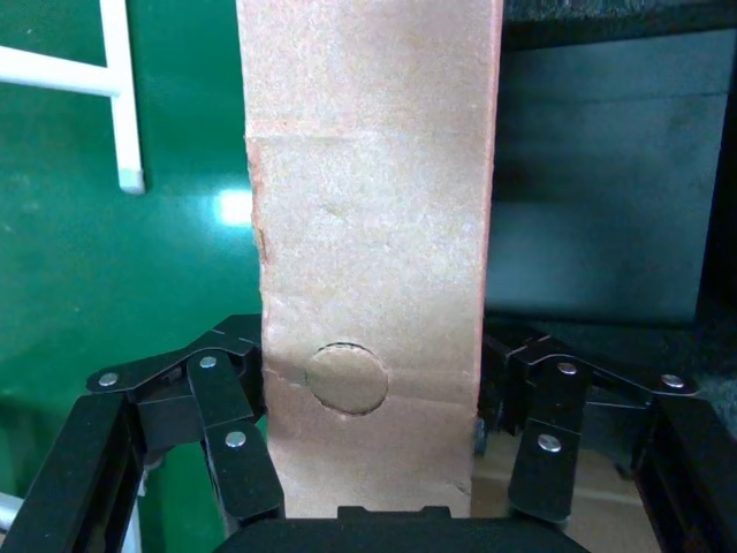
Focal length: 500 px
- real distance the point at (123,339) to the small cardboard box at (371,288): 1.75 m
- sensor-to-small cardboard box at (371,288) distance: 0.12 m
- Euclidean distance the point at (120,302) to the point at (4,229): 0.53 m
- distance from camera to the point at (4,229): 1.66 m
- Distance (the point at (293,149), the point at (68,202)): 1.74 m
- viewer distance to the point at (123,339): 1.64 m
